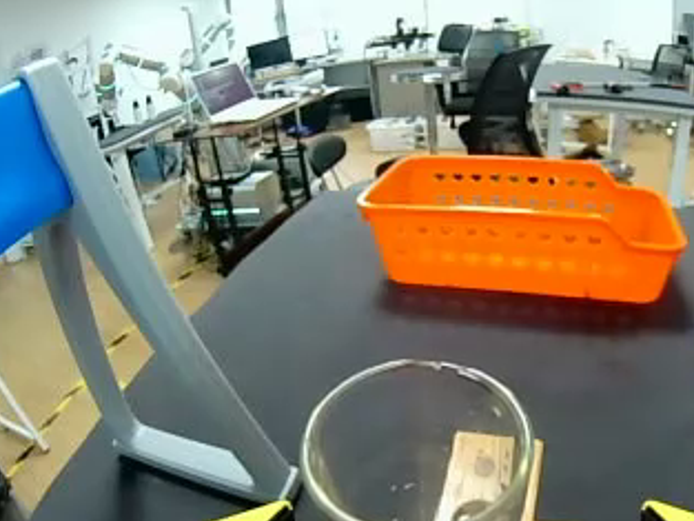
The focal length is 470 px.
Seen from the camera, the spot at pixel (519, 327) lies at a depth of 0.37 m.
Measured from the camera, the spot at pixel (550, 134) is 1.62 m away.
From the lens, the spot at pixel (211, 264) is about 2.48 m away.
